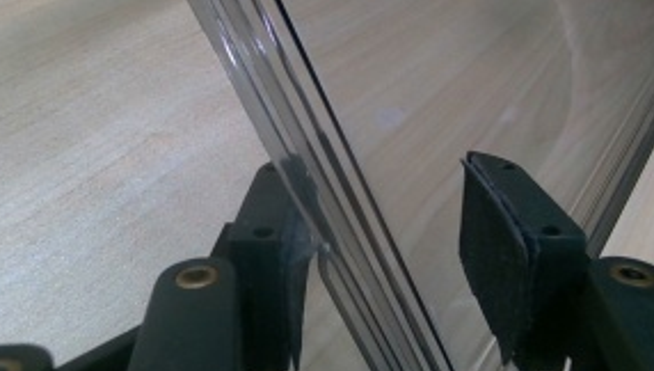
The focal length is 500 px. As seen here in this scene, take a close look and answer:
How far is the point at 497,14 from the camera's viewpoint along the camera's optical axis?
0.198 m

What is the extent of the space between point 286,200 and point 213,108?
5.8 centimetres

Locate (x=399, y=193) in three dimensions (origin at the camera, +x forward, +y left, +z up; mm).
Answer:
(140, -21, -2)

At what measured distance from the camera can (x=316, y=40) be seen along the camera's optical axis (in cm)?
15.5

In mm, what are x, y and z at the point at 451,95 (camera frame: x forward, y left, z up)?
(172, -44, 32)

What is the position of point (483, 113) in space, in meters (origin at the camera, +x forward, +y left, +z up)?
(0.174, -0.056, 0.026)

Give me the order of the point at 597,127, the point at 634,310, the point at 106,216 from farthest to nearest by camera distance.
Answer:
1. the point at 597,127
2. the point at 106,216
3. the point at 634,310

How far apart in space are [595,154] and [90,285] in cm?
18.0

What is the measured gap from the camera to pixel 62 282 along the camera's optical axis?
0.105 metres

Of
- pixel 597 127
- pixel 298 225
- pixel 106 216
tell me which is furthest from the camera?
pixel 597 127

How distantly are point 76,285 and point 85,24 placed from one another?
6.7cm

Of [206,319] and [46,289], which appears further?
[46,289]

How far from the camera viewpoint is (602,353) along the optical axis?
0.207 ft

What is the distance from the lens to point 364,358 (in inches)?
4.27

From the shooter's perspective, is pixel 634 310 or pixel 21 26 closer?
pixel 634 310

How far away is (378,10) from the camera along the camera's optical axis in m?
0.173

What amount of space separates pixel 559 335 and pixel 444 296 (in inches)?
2.17

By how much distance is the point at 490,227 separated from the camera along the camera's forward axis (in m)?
0.084

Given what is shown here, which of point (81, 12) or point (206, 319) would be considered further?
point (81, 12)

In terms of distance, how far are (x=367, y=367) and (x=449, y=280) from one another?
0.109 feet

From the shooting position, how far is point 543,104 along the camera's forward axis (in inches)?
7.38

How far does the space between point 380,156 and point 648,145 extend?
5.36 inches

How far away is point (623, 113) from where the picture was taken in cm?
20.8
